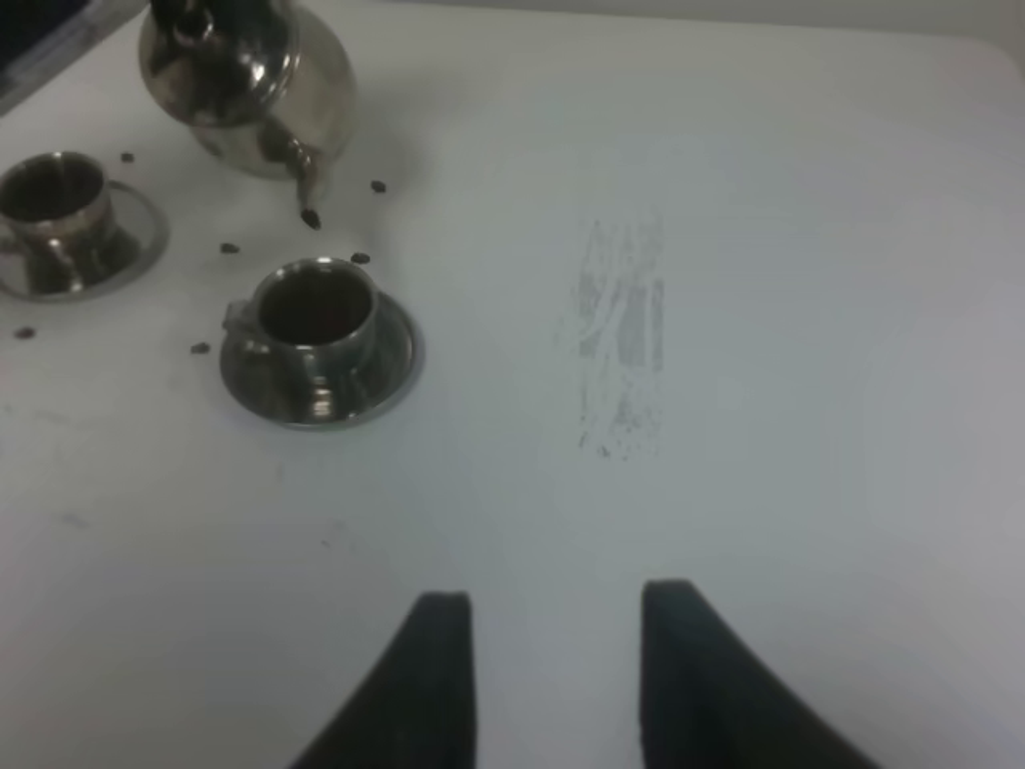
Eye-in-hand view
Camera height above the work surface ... 362 mm
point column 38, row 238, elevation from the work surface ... 30 mm
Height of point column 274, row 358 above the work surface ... 22 mm
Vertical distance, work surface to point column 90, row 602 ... 0 mm
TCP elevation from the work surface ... 252 mm
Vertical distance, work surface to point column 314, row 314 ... 27 mm
